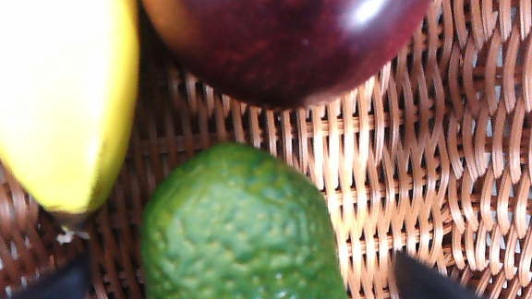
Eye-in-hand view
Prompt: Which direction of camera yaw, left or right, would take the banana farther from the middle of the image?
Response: Right

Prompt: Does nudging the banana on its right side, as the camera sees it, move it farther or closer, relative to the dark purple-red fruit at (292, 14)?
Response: Farther

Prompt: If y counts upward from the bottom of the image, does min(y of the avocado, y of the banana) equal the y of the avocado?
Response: Yes

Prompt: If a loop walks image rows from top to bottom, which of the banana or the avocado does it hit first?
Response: The banana

